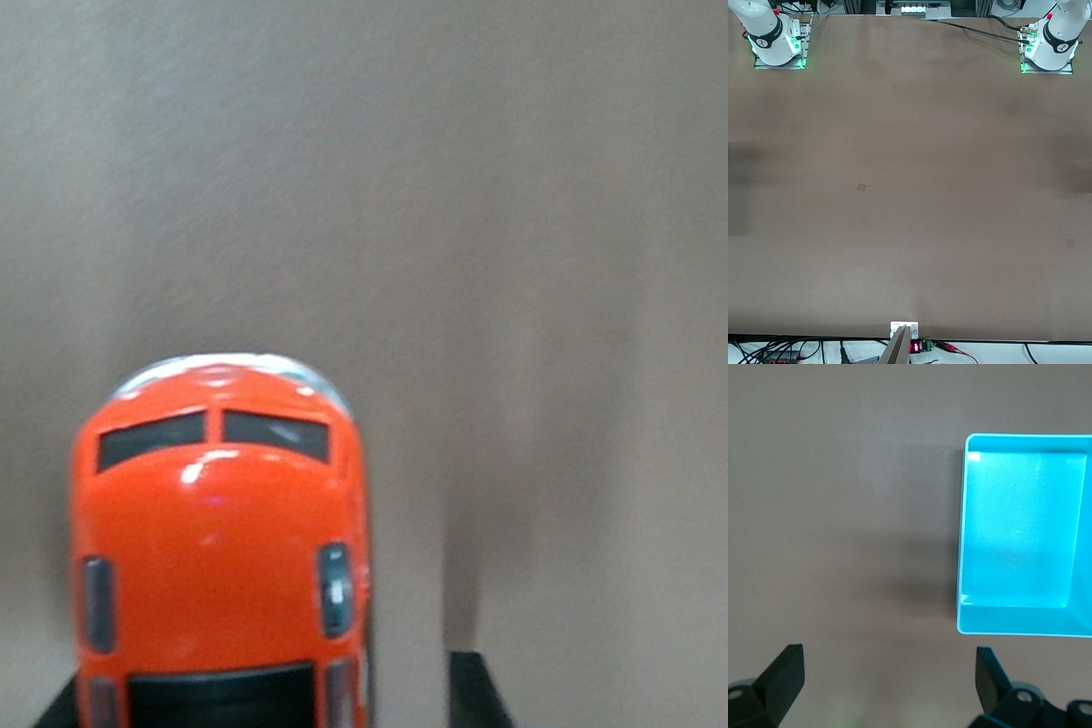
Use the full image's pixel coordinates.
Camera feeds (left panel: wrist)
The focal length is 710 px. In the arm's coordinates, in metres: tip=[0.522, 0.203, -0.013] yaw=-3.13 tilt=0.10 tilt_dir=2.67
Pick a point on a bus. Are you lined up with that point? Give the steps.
Bus: at (218, 553)
Where the gripper would land: (287, 682)
Gap right in the picture ≈ -0.010 m
Gap up in the picture ≈ 0.049 m
Picture right, in the arm's axes = (cos(yaw), sin(yaw)) = (cos(-3.13), sin(-3.13)) = (-1.000, -0.012)
Picture up, in the arm's axes = (-sin(yaw), cos(yaw)) = (0.012, -1.000)
Move = gap right × picture right + gap up × picture up = -0.010 × (-1.000, -0.012) + 0.049 × (0.012, -1.000) = (0.011, -0.049) m
New position = tip + move = (0.522, 0.203) + (0.011, -0.049) = (0.533, 0.154) m
Length of the move = √(0.011² + (-0.049)²) = 0.050 m
Lined up (within 0.02 m)? 0.050 ≥ 0.02, so no
